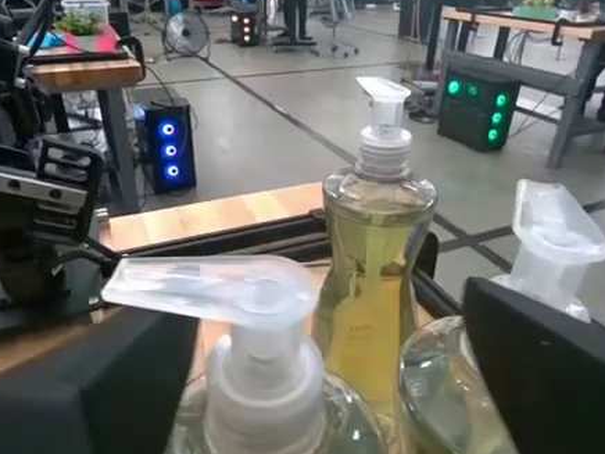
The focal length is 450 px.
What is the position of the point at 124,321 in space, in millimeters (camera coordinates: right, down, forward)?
(-32, 17, 79)

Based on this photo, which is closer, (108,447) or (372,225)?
(108,447)

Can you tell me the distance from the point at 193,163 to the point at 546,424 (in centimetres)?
264.7

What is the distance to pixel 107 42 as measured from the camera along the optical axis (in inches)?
64.43

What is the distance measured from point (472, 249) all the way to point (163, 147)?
1736 millimetres

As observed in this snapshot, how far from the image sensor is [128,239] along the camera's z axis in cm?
55.2

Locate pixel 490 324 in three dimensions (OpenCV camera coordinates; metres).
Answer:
(0.039, 0.020, 0.096)

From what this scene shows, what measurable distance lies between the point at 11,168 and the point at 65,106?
3.115 meters

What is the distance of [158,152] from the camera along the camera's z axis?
250.0 centimetres

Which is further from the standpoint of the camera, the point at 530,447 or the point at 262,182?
the point at 262,182

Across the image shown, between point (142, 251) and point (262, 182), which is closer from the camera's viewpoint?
point (142, 251)

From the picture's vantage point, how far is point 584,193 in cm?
281.6

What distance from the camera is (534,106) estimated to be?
3817mm

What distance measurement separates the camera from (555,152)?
10.588ft

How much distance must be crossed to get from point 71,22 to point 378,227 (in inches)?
73.89

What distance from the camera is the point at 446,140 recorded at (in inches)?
145.17

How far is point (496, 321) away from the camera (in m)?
0.093

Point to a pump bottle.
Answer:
(258, 396)
